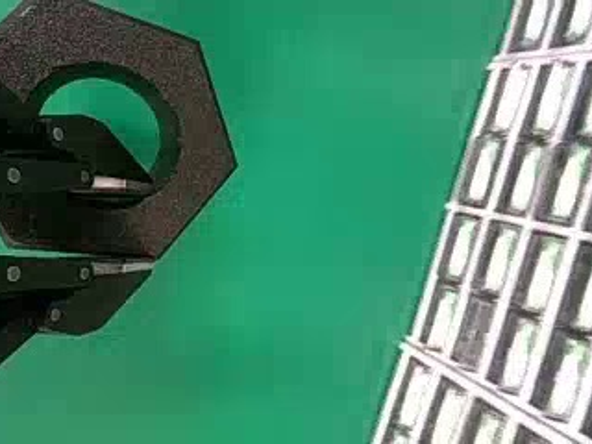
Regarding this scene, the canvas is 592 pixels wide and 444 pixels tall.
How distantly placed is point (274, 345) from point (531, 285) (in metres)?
0.25

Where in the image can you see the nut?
[202,130]

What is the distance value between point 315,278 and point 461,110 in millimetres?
243

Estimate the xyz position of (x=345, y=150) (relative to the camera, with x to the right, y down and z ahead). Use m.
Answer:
(0.046, -0.067, 0.373)

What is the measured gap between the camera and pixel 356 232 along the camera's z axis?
0.40 metres

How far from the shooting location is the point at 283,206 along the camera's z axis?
359 mm

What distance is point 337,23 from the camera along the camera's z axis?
0.34m

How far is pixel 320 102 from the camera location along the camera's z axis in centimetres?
35.2

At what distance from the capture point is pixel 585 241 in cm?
32.9

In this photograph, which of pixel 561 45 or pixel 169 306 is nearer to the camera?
pixel 169 306

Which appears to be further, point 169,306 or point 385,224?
point 385,224

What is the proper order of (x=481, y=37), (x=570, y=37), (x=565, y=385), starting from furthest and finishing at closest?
(x=481, y=37) > (x=570, y=37) > (x=565, y=385)

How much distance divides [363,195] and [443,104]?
13.3 centimetres

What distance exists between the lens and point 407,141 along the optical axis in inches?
15.89

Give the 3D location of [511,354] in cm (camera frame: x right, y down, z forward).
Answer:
(20.1, 12.3, 36.0)

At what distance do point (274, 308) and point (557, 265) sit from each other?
10.15 inches

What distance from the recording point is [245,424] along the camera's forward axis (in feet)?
1.26

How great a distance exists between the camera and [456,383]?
39.3 cm
